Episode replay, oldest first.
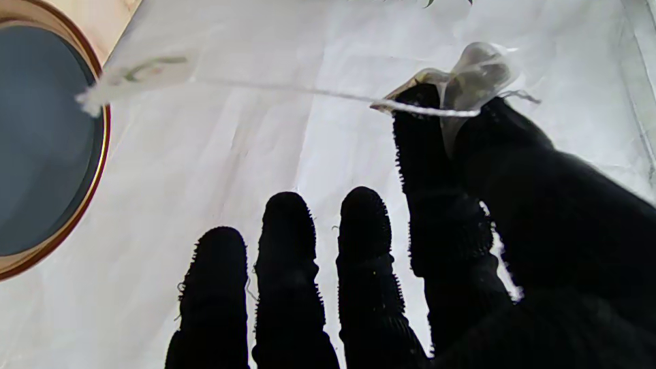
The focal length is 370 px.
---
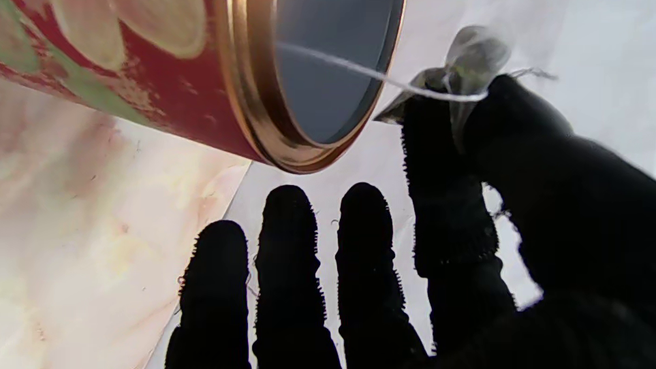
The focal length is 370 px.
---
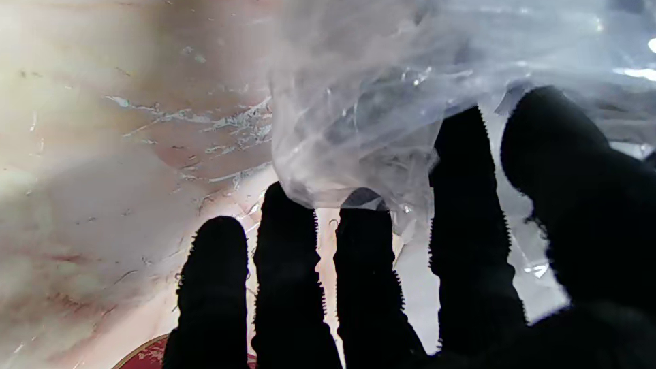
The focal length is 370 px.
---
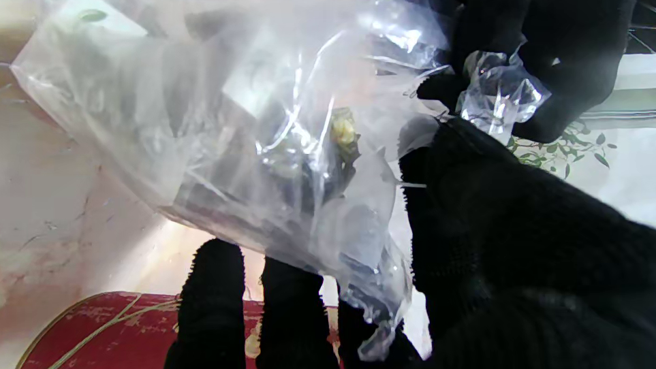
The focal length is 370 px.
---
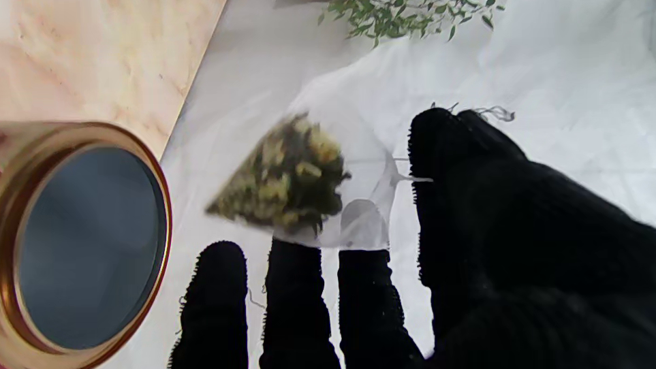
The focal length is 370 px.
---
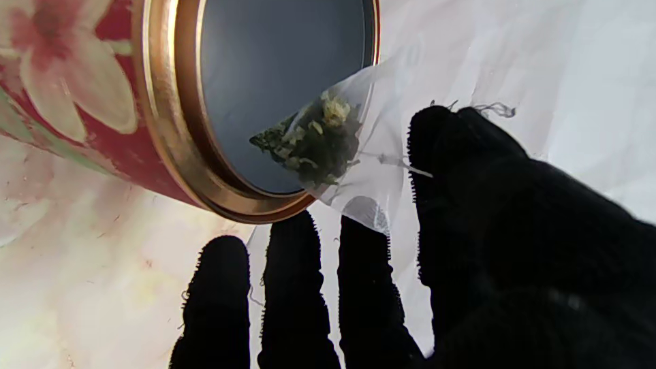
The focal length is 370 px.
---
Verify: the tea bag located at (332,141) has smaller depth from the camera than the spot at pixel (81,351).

yes

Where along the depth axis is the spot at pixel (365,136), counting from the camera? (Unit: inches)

Estimated at 4.0 in.

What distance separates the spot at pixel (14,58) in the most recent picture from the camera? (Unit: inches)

That's 3.6 in.

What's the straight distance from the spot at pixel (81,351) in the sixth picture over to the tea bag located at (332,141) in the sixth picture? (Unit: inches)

Somewhere around 10.4 in.

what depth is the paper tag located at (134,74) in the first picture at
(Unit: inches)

Somewhere near 19.5 in.

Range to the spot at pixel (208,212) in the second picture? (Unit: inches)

Approximately 13.7 in.

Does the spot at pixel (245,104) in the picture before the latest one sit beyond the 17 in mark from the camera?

yes

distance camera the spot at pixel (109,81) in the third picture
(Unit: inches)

Roughly 7.6 in.

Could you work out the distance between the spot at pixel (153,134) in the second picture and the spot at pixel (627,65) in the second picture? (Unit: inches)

About 15.5 in, straight-line.

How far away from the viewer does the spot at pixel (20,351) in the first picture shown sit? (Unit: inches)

12.4 in from the camera.

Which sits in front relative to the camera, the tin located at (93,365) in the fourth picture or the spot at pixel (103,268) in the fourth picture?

The closer one is the tin located at (93,365) in the fourth picture.

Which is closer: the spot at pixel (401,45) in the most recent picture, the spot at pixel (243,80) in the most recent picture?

That would be the spot at pixel (243,80) in the most recent picture.

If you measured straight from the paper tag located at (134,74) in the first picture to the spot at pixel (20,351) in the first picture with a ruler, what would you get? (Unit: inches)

I get 12.7 in.

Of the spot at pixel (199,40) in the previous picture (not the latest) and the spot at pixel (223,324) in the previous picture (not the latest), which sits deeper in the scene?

The spot at pixel (199,40) in the previous picture (not the latest), by depth.

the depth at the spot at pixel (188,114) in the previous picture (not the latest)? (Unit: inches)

Around 23.1 in.

